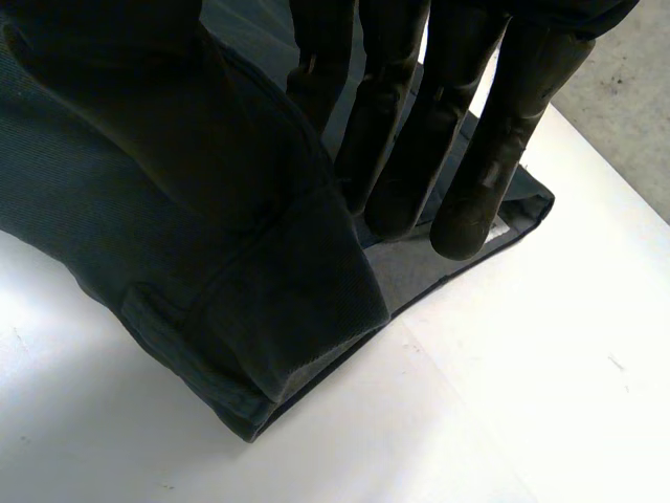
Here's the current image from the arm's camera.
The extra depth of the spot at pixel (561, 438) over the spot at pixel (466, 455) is thirty-eight millimetres.
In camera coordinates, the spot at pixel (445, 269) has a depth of two hundred sixty-nine millimetres.
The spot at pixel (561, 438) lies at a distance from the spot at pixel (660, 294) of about two hundred seventy-nine millimetres.
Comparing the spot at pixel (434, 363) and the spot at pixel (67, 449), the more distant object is the spot at pixel (434, 363).
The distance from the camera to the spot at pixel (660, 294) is four hundred twenty-three millimetres.
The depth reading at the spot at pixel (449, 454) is two hundred one millimetres.
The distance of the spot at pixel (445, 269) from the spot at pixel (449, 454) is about one hundred eleven millimetres.
